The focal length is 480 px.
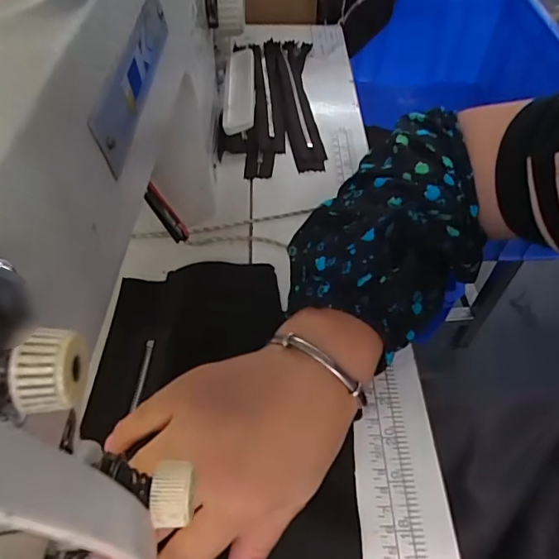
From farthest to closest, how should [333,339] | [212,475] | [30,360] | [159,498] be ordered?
1. [333,339]
2. [212,475]
3. [159,498]
4. [30,360]

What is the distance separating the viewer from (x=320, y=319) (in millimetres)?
257

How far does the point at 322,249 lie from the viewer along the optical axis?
282 mm

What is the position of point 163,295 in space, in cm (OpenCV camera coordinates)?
(-8.4, 1.2, 34.8)

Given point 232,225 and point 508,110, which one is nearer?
point 508,110

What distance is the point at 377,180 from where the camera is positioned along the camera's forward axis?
32.0cm

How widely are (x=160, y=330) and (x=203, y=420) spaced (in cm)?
11.6

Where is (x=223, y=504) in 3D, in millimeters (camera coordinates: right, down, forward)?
(-25, 102, 216)

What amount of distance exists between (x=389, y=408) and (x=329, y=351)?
0.082 metres

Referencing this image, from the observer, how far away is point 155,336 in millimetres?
325

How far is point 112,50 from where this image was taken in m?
0.172

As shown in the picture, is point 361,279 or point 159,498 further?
point 361,279

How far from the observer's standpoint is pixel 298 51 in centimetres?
54.0

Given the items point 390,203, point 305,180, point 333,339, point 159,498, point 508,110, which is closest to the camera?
point 159,498

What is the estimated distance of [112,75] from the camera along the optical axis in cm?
16.9

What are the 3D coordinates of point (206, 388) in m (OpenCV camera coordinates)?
(-0.036, 0.053, 0.234)

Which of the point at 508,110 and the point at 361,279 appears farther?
the point at 508,110

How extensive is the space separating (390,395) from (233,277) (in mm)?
140

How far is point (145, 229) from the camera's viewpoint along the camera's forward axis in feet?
1.242

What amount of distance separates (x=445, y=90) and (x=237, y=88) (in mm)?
813

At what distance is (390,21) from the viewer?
72.9 centimetres

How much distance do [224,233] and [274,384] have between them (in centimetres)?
18.4

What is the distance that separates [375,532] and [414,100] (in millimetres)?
959
